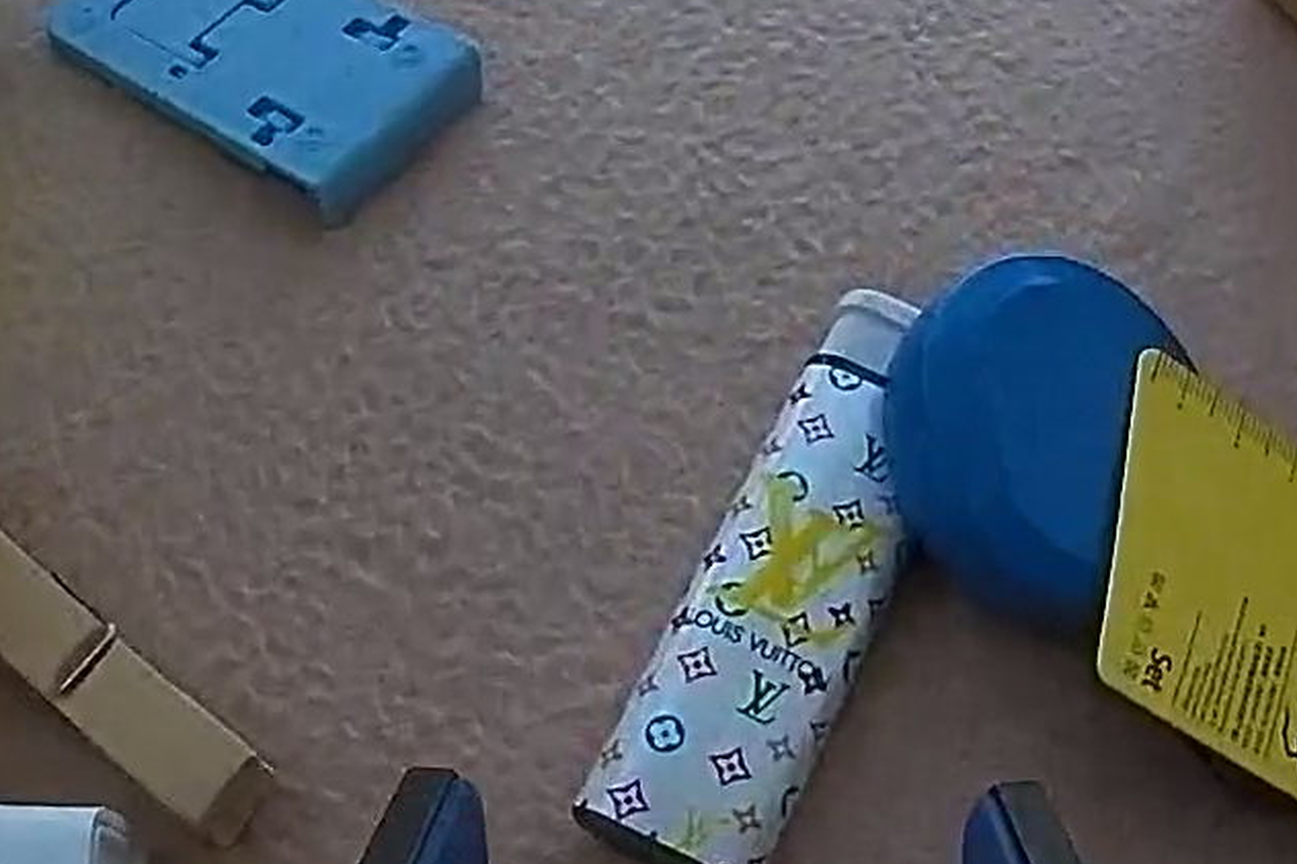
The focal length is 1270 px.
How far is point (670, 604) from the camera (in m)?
0.159
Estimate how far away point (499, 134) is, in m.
0.190
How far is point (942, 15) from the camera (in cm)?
21.4
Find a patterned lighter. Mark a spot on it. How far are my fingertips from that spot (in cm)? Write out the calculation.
Where the fingertips would meet: at (722, 799), depth: about 13.1 cm
Patterned lighter: at (760, 629), depth: about 14.7 cm
Ahead = object depth - fingertip depth = 14.7 - 13.1 = 1.6 cm
Right of the fingertips: about 0.4 cm
Down from the fingertips: about -1.6 cm
Distance = sqrt(ahead^2 + right^2 + down^2) = sqrt(1.6^2 + 0.4^2 + (-1.6)^2) = 2.3 cm
